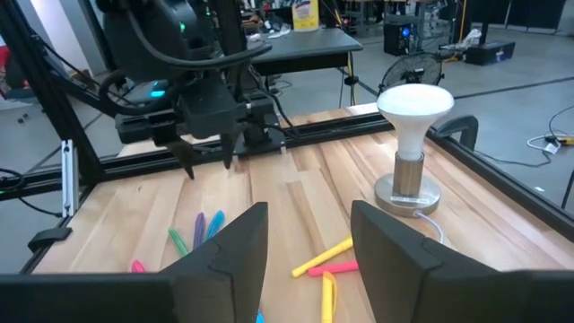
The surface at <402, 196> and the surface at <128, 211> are 47.1 centimetres apart.
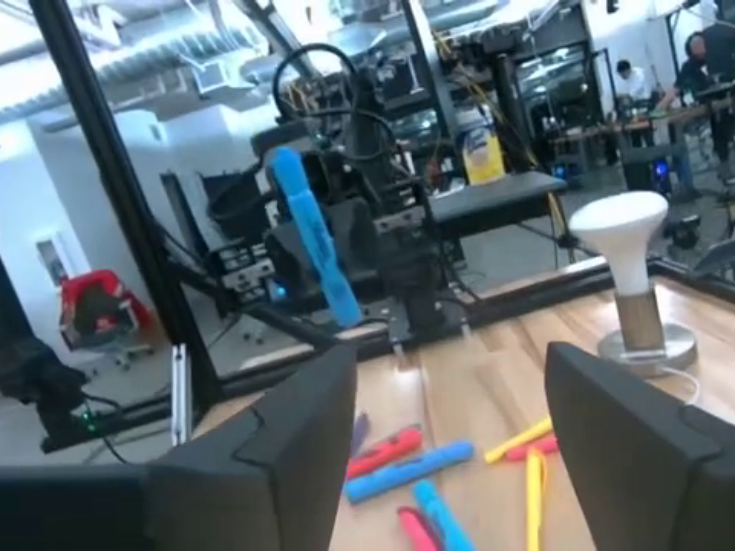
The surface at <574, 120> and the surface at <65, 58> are 554.3 centimetres apart.
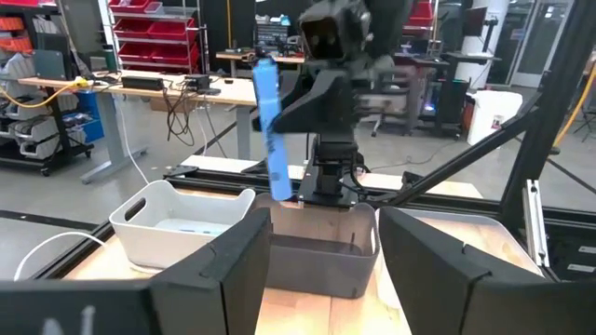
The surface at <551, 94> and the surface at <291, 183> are 50.1 centimetres apart.
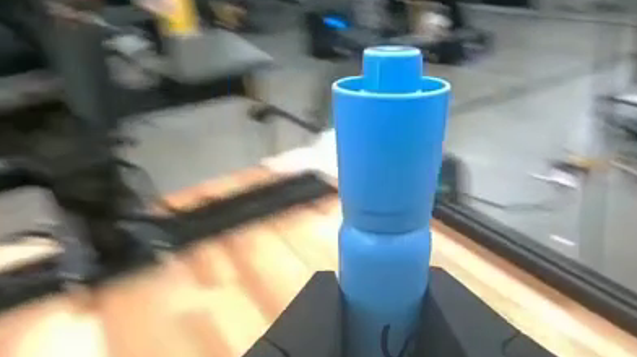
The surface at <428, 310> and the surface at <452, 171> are 64.4 centimetres apart.
